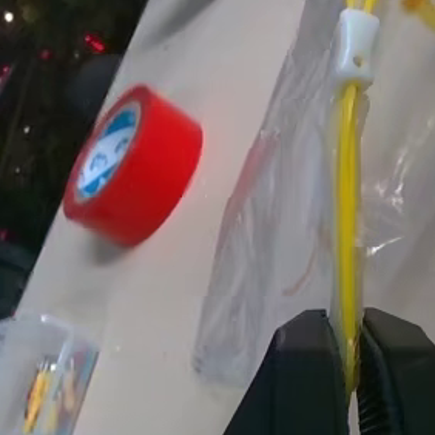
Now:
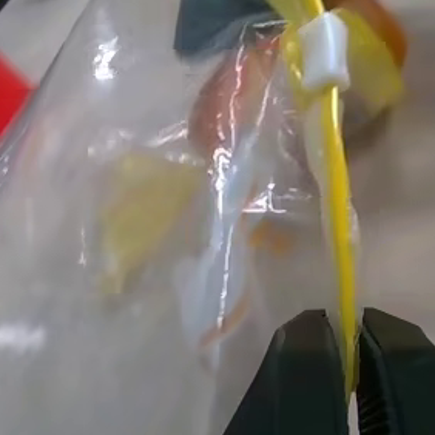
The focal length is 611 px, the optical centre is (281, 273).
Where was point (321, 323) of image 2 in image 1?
on the gripper
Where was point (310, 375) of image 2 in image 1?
on the gripper
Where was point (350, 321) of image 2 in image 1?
on the gripper
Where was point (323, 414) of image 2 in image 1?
on the gripper
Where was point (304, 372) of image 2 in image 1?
on the gripper
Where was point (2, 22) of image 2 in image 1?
[129, 67]
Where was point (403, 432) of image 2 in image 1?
on the gripper
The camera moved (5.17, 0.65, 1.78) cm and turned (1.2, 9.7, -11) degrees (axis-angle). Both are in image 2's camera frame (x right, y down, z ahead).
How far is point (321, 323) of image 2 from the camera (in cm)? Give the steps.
Same point in image 1: it moves with the camera, so can't triangulate
Depth ≈ 8.7 cm
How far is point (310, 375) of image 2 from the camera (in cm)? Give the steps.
Same point in image 1: it moves with the camera, so can't triangulate
Depth ≈ 7.6 cm
